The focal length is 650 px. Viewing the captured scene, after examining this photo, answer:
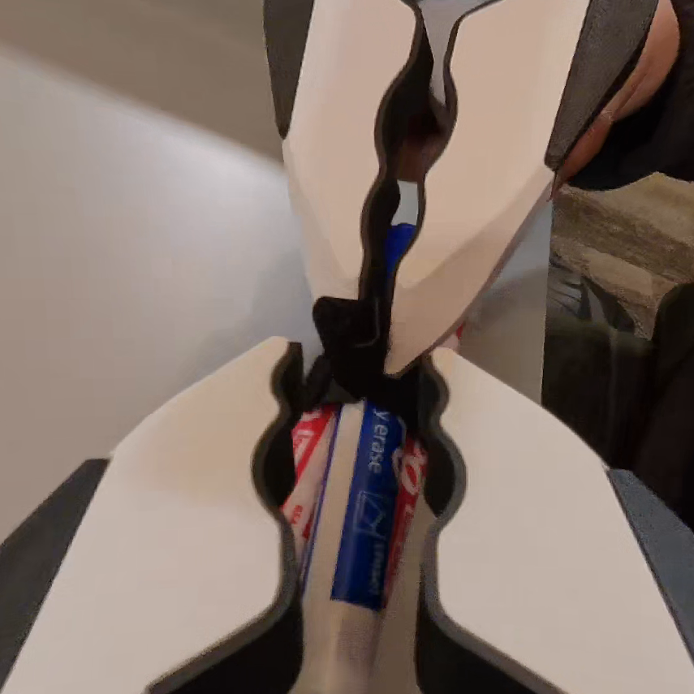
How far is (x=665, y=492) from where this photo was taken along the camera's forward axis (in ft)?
0.916

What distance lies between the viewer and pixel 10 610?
0.072 m

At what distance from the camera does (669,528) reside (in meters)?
0.081

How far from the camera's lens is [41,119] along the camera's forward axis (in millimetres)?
273

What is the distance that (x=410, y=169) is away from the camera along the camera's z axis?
202 mm

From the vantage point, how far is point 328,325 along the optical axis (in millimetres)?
138

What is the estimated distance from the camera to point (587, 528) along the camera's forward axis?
0.081 metres

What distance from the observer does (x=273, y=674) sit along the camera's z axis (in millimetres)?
71

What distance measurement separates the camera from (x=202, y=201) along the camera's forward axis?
273mm
